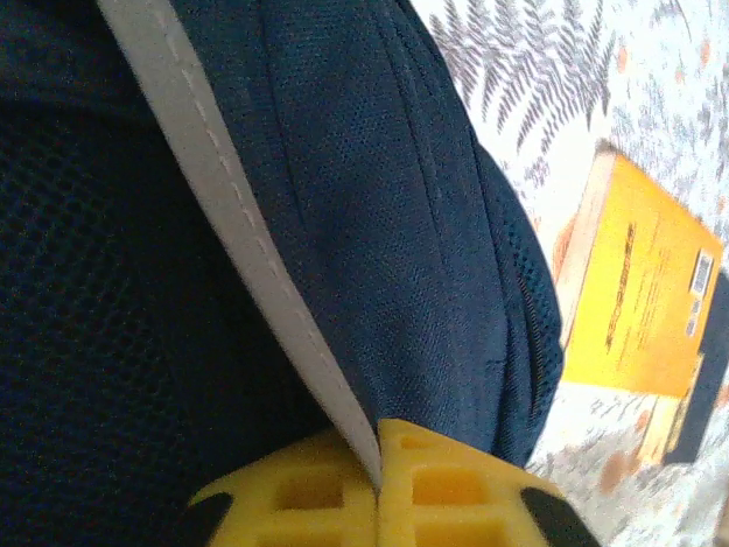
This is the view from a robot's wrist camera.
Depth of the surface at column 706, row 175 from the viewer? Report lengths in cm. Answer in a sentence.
Seen from the camera, the surface at column 706, row 175 lies at a depth of 37.7 cm.

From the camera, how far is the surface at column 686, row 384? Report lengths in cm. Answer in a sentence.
The surface at column 686, row 384 has a depth from the camera of 39.2 cm.

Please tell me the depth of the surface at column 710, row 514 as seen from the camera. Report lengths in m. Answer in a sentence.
The camera sees the surface at column 710, row 514 at a depth of 0.566 m.

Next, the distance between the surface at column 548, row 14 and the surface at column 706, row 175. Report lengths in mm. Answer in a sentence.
The estimated distance from the surface at column 706, row 175 to the surface at column 548, row 14 is 246 mm.

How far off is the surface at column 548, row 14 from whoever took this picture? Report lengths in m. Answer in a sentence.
The surface at column 548, row 14 sits 0.233 m from the camera.

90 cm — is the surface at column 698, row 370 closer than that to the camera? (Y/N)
Y

